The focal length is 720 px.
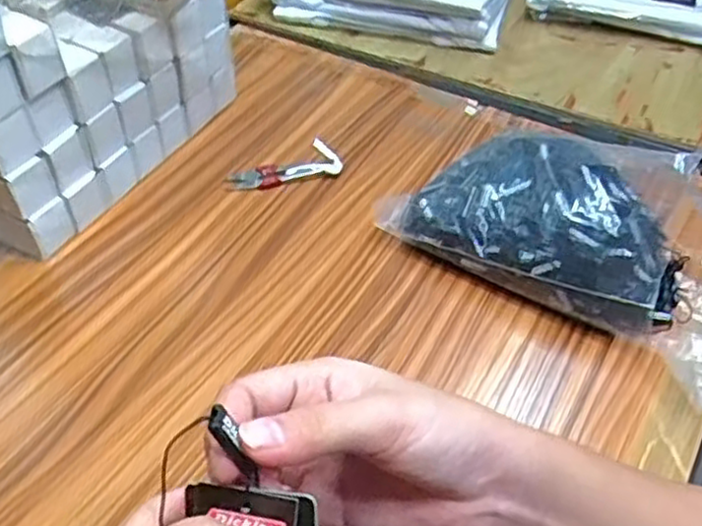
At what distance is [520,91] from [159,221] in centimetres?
39.6

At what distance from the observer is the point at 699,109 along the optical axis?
0.749m

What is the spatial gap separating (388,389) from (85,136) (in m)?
0.424

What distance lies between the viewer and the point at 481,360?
1.752ft

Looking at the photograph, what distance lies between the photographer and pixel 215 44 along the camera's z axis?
69.1 centimetres

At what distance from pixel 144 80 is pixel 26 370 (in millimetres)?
267

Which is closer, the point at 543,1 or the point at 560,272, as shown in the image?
the point at 560,272

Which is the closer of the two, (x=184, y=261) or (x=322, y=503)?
(x=322, y=503)

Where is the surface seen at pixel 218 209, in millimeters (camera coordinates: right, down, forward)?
(-119, -47, 647)

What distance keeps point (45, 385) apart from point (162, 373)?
0.082 metres

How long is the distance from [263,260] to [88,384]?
17.3cm

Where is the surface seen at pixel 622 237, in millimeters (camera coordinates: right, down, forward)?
(193, -18, 518)

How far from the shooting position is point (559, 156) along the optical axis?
0.556 metres

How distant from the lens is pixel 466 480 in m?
0.264

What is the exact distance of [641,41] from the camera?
83.9 cm

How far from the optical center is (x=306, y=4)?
850 mm

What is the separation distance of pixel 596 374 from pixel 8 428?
1.361 ft

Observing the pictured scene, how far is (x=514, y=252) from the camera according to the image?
550 millimetres

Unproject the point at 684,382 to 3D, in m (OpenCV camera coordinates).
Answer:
(0.230, 0.083, 0.501)

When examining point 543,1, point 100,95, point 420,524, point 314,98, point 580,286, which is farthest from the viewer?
point 543,1

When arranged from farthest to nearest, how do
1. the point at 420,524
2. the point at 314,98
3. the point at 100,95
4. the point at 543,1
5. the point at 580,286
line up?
the point at 543,1, the point at 314,98, the point at 100,95, the point at 580,286, the point at 420,524

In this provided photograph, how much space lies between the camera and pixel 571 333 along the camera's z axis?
0.554 m
